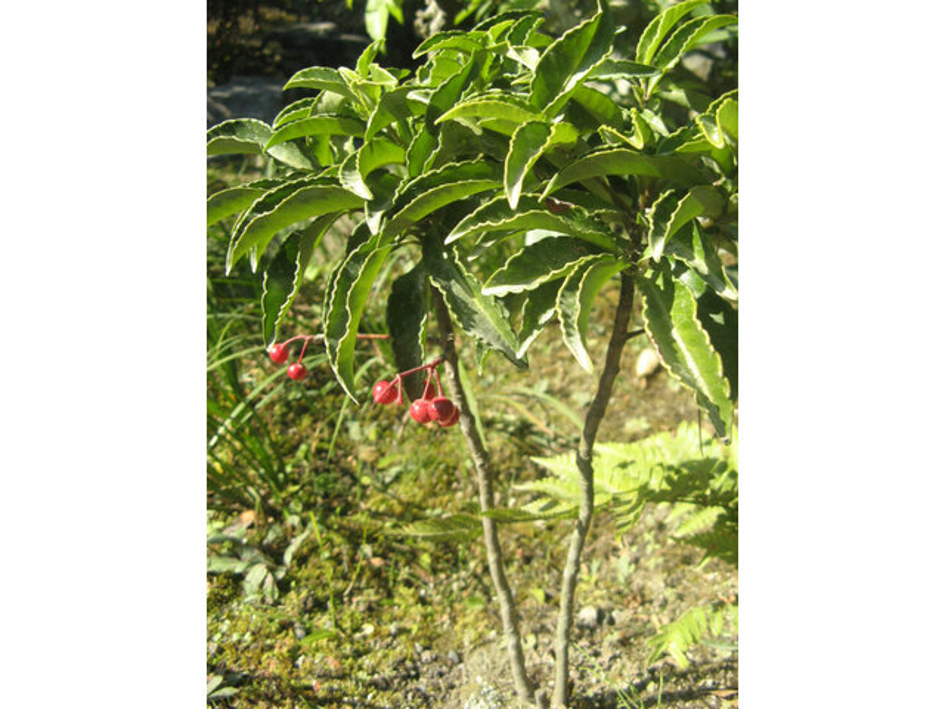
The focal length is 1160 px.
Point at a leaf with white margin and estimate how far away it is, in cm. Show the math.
Pixel: (685, 344)
Edge pixels: (648, 272), (728, 429)
Size in the image = sqrt((728 - 648)**2 + (429 - 272)**2) = 176 px
Physical size ~ 6.2 cm
Depth = focal length * physical size / size in the image = 1160 * 6.2 / 176 = 40.9 cm
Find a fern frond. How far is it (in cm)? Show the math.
Pixel: (694, 631)
Edge pixels: (647, 659), (737, 612)
Size in the image = sqrt((737 - 647)**2 + (659 - 612)**2) = 102 px
Physical size ~ 5.1 cm
Depth = focal length * physical size / size in the image = 1160 * 5.1 / 102 = 58.0 cm
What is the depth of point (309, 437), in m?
0.798
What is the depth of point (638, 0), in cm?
80.4
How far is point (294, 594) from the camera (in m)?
0.676
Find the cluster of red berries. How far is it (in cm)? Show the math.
Pixel: (424, 402)
Edge pixels: (378, 381), (458, 412)
Size in the image = sqrt((458 - 378)**2 + (412 - 381)**2) = 86 px
Physical size ~ 3.4 cm
Depth = focal length * physical size / size in the image = 1160 * 3.4 / 86 = 45.9 cm
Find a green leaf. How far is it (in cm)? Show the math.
Pixel: (532, 220)
Edge pixels: (459, 222), (612, 234)
Size in the image = sqrt((612 - 459)**2 + (234 - 222)**2) = 153 px
Physical size ~ 5.5 cm
Depth = focal length * physical size / size in the image = 1160 * 5.5 / 153 = 41.7 cm
